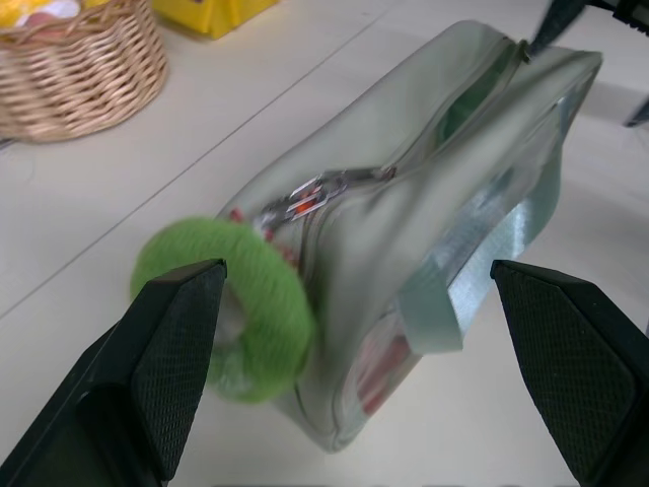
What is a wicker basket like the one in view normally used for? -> Holding or carrying things.
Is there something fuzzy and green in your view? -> Yes, there is a fuzzy green ring in view.
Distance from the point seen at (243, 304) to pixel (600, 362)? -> 8.5 centimeters
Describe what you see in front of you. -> A pale grey-green zippered pouch with a fuzzy green ring attached to it lies on a white surface between my dark gripper fingers, with part of a wicker basket and something yellow behind it.
